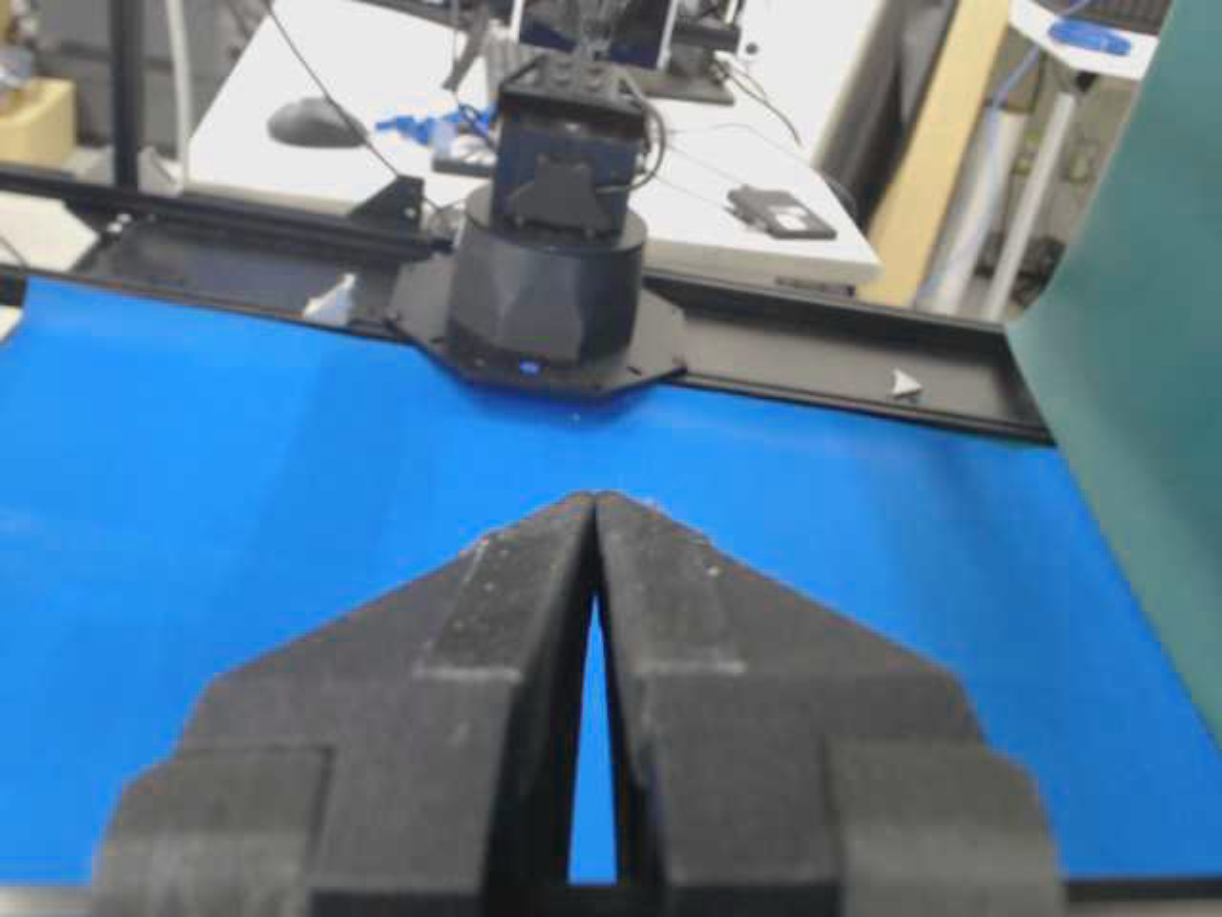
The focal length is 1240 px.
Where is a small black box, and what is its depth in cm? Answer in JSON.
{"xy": [778, 211], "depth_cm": 119.7}
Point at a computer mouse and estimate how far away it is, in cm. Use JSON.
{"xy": [316, 125], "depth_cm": 119.4}
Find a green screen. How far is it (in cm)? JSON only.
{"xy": [1138, 362], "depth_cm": 75.3}
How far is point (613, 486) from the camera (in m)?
0.705
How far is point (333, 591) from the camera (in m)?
0.584
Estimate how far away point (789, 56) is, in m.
1.759
